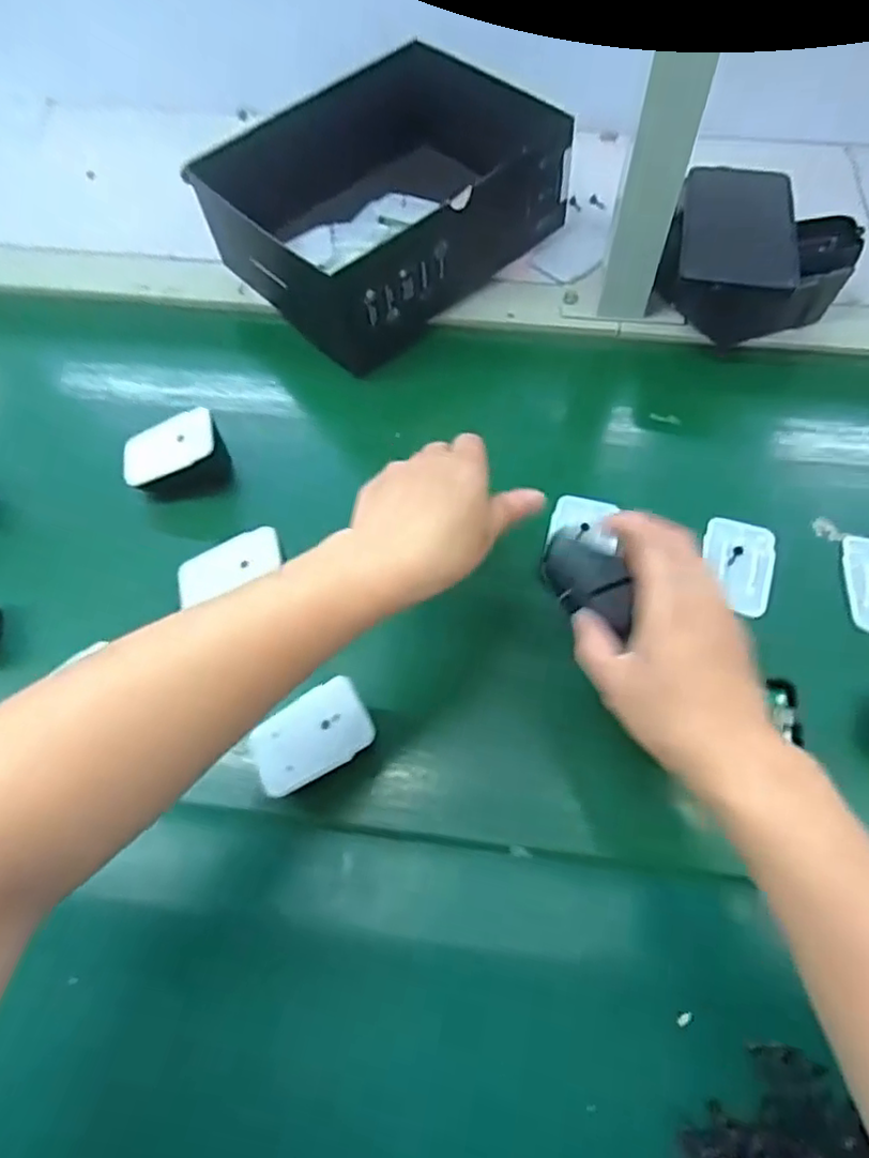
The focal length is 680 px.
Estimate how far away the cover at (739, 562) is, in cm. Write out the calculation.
Opposite edges: (741, 522), (742, 617)
True size ≈ 6.4 cm
Apparent size = √((742 − 741)² + (617 − 522)²) = 95 px
Distance = focal length × true size / apparent size = 680 × 6.4 / 95 = 45.8 cm
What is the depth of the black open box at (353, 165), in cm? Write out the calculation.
Opposite edges: (249, 286), (568, 113)
True size ≈ 29.9 cm
Apparent size = √((568 − 249)² + (286 − 113)²) = 363 px
Distance = focal length × true size / apparent size = 680 × 29.9 / 363 = 56.0 cm
